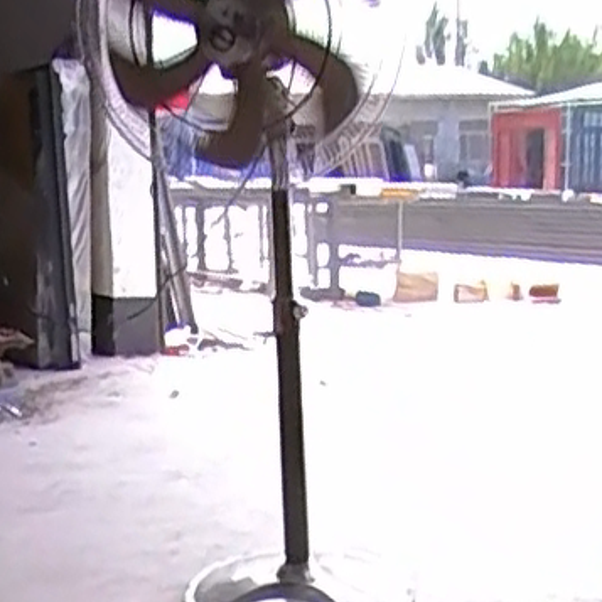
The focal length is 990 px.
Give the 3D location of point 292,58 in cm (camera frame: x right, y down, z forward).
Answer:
(-1.5, -40.9, 167.1)

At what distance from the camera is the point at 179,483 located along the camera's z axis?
2.673 m

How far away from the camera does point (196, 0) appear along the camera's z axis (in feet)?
5.292

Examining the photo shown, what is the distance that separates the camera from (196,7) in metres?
1.620

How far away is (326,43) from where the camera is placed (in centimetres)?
161.6

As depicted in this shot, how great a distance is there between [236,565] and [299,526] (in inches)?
11.08

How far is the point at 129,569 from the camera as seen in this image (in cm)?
208.1

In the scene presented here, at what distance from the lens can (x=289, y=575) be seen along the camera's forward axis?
1.873 metres

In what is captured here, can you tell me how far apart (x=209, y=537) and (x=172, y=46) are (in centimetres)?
114.9

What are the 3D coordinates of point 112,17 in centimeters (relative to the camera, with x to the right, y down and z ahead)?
(-32.0, -48.0, 166.3)

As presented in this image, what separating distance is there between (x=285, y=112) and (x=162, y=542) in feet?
3.343

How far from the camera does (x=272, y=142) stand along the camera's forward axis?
1828 mm

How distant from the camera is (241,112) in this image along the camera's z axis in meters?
1.870

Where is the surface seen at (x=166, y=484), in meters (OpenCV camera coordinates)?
(-0.365, 0.497, 2.650)

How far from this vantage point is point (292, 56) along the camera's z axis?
1675 mm
